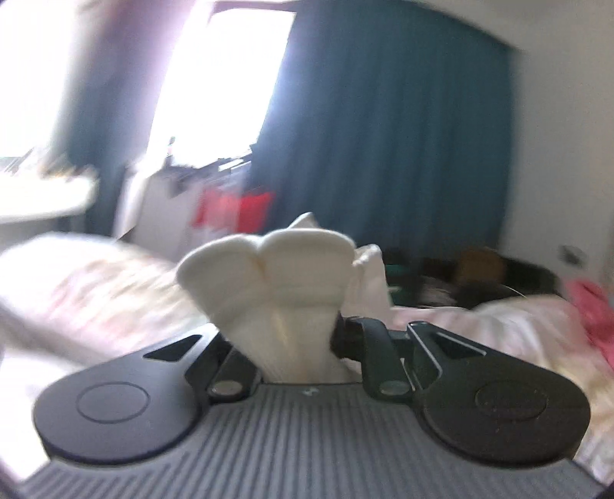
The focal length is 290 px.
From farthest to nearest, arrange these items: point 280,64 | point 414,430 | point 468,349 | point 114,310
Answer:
point 280,64 → point 114,310 → point 468,349 → point 414,430

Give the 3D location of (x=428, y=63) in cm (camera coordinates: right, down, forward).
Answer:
(78.8, -121.5, 153.5)

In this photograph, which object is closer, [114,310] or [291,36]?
[114,310]

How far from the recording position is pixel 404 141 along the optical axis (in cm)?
160.3

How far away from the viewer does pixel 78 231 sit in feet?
4.823

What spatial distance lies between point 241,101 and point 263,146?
41.8cm

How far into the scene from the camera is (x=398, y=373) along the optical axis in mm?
63

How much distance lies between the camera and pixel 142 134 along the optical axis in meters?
1.650

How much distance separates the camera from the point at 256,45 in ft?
5.361

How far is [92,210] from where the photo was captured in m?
1.532

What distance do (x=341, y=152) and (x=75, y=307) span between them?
1.541 metres

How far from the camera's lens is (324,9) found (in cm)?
150.3

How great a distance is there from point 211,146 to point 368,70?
1.131 meters

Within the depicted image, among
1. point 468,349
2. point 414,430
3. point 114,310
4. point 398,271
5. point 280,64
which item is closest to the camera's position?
point 414,430

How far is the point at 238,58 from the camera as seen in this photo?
1.646 m

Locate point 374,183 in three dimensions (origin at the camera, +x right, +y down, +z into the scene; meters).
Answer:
(0.368, -0.348, 1.627)

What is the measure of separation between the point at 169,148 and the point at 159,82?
1.823 ft

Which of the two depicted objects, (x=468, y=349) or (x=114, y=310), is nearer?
(x=468, y=349)

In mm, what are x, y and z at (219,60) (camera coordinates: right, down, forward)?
(-654, -1293, 1644)

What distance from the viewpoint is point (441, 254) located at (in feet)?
5.396

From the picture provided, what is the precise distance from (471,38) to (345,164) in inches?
59.91

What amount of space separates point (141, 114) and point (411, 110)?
6.119ft
